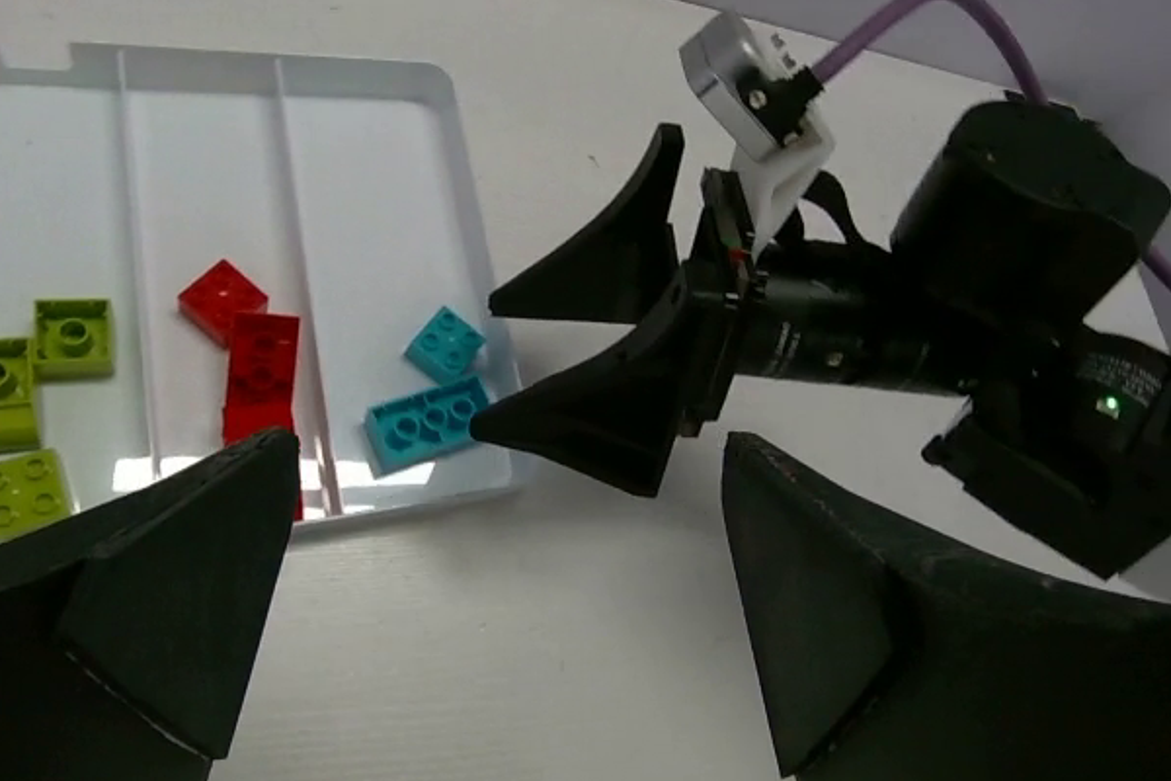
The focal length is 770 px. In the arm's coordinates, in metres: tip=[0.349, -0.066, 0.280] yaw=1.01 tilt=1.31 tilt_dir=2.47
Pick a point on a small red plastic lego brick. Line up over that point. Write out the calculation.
Small red plastic lego brick: pixel (221, 295)
Where the gripper would land: (319, 595)
Error right in the image ≈ -0.069 m
Error up in the image ≈ 0.141 m
Image right, in the arm's axes = (cos(yaw), sin(yaw)) = (cos(1.01), sin(1.01)) = (0.532, 0.847)
Image up, in the arm's axes = (-sin(yaw), cos(yaw)) = (-0.847, 0.532)
Move = error right × image right + error up × image up = -0.069 × (0.532, 0.847) + 0.141 × (-0.847, 0.532) = (-0.156, 0.017) m
Goal = tip + move = (0.349, -0.066) + (-0.156, 0.017) = (0.193, -0.049) m
Distance to move = √((-0.156)² + 0.017²) = 0.157 m
Lined up before the move (within 0.02 m)? 0.157 ≥ 0.02, so no
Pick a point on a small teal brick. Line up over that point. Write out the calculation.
Small teal brick: pixel (416, 428)
Where the gripper would land: (319, 595)
Error right in the image ≈ 0.036 m
Error up in the image ≈ 0.083 m
Image right, in the arm's axes = (cos(yaw), sin(yaw)) = (cos(1.01), sin(1.01)) = (0.532, 0.847)
Image up, in the arm's axes = (-sin(yaw), cos(yaw)) = (-0.847, 0.532)
Move = error right × image right + error up × image up = 0.036 × (0.532, 0.847) + 0.083 × (-0.847, 0.532) = (-0.051, 0.075) m
Goal = tip + move = (0.349, -0.066) + (-0.051, 0.075) = (0.298, 0.009) m
Distance to move = √((-0.051)² + 0.075²) = 0.091 m
Lined up before the move (within 0.02 m)? 0.091 ≥ 0.02, so no
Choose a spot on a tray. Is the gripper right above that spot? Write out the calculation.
Tray: pixel (108, 174)
Where the gripper would land: (319, 595)
Error right in the image ≈ -0.136 m
Error up in the image ≈ 0.210 m
Image right, in the arm's axes = (cos(yaw), sin(yaw)) = (cos(1.01), sin(1.01)) = (0.532, 0.847)
Image up, in the arm's axes = (-sin(yaw), cos(yaw)) = (-0.847, 0.532)
Move = error right × image right + error up × image up = -0.136 × (0.532, 0.847) + 0.210 × (-0.847, 0.532) = (-0.250, -0.003) m
Goal = tip + move = (0.349, -0.066) + (-0.250, -0.003) = (0.099, -0.069) m
Distance to move = √((-0.250)² + (-0.003)²) = 0.250 m
Lined up (within 0.02 m)? 0.250 ≥ 0.02, so no
